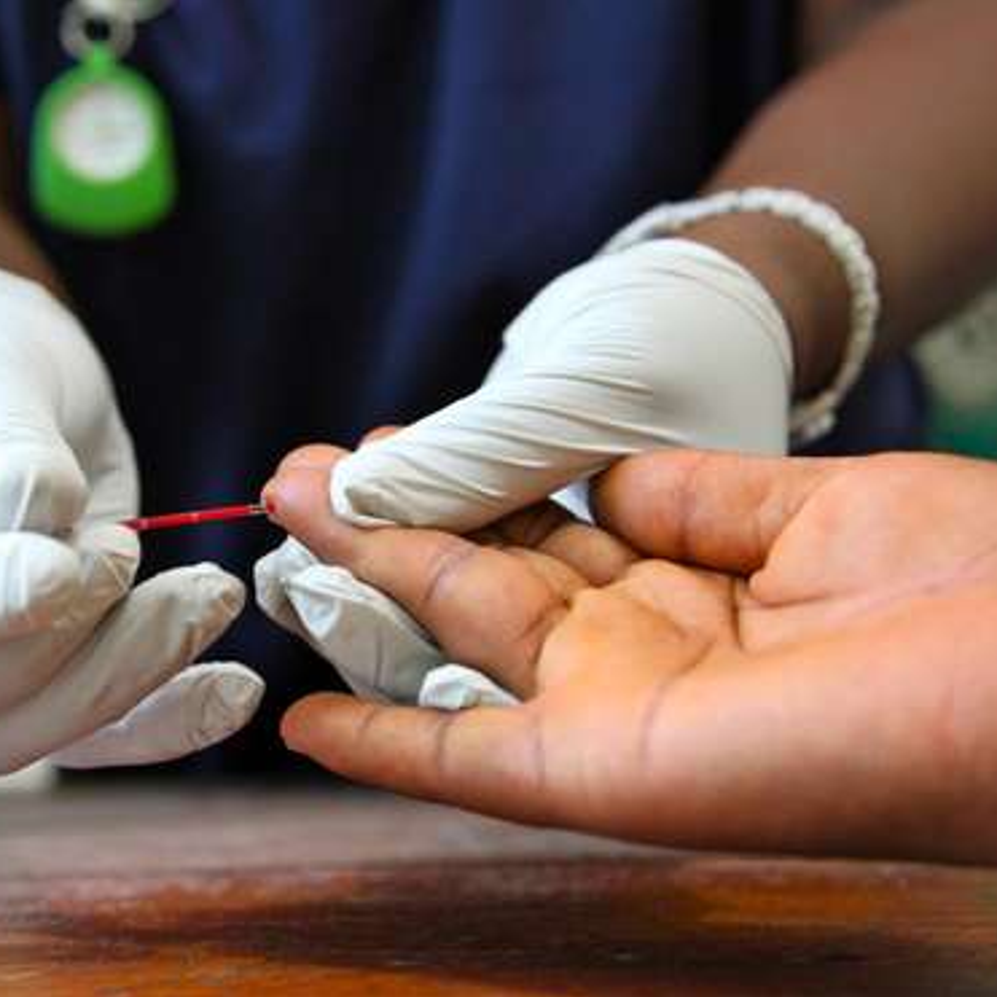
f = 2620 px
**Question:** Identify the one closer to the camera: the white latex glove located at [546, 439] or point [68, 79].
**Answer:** The white latex glove located at [546, 439]

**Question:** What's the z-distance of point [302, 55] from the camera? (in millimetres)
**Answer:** 813 millimetres

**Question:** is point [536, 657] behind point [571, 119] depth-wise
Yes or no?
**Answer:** No

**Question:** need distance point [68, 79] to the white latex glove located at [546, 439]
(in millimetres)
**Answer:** 270 millimetres

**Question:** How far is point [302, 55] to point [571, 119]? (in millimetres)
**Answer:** 86 millimetres

